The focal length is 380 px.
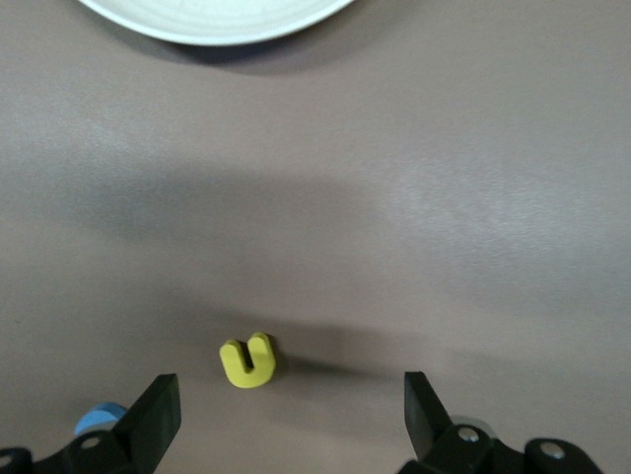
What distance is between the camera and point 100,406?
195 mm

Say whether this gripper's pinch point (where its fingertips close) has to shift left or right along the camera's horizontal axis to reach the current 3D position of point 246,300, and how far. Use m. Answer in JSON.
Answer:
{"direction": "left", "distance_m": 0.024}

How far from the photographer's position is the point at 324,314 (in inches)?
7.46

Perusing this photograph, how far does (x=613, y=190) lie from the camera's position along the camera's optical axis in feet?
0.585

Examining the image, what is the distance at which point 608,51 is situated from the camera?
173 mm

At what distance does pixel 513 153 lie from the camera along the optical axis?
0.179 metres

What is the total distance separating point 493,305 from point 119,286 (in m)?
0.187

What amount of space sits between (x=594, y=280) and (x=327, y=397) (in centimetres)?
14.2

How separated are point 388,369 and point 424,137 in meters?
0.115

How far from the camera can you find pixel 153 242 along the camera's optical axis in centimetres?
19.0

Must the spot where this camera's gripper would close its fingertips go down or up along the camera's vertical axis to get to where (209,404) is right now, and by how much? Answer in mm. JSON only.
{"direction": "down", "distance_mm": 26}

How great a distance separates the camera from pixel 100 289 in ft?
0.633

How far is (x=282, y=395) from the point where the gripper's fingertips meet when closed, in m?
0.037

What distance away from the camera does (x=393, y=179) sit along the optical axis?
182 millimetres

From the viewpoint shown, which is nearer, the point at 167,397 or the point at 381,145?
the point at 167,397

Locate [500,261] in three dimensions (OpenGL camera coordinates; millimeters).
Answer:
(88, -11, -183)

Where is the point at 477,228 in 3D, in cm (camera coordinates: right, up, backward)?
(7.7, 0.5, -18.3)

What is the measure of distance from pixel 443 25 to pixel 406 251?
10.6cm

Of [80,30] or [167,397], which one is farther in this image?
[80,30]

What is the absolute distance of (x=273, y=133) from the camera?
18.2cm

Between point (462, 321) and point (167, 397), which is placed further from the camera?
point (462, 321)

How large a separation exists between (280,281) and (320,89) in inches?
3.71

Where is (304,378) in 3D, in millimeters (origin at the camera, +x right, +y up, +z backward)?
(-7, -71, -193)

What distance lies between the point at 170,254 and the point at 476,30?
18.1cm

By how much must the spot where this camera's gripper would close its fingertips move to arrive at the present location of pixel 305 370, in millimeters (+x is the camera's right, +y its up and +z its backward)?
(4, -7, -29)
